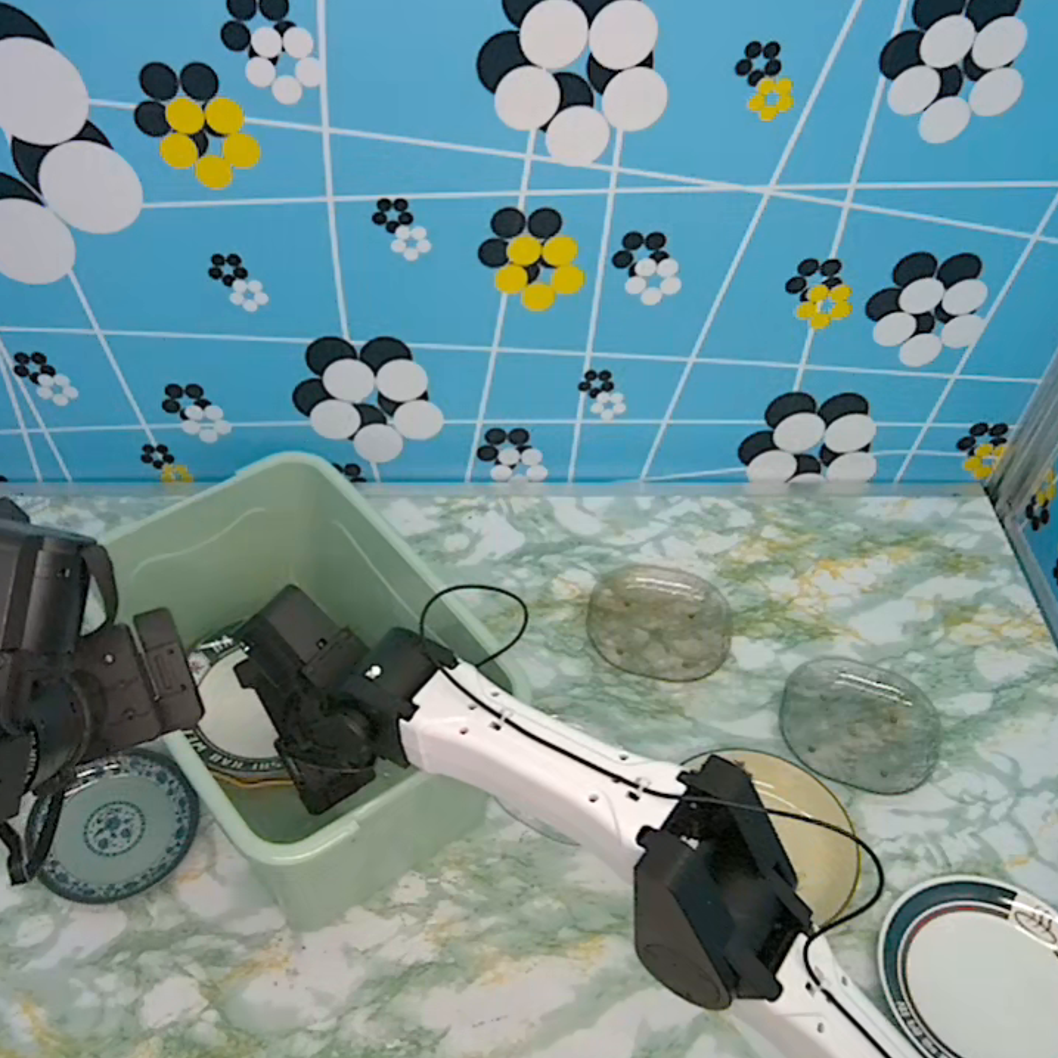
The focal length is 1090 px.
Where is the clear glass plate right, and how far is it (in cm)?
(861, 725), 103.8 cm
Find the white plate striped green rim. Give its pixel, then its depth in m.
(971, 961), 0.911 m
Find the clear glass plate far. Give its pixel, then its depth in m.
(660, 621), 1.114 m
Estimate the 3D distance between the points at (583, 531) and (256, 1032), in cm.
61.7
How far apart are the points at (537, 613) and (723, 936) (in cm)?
54.6
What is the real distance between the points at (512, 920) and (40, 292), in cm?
74.4
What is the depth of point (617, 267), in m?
1.06
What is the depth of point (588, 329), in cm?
111.6
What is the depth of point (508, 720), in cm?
66.8
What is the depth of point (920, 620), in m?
1.11
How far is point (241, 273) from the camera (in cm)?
106.7
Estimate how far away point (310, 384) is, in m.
1.17
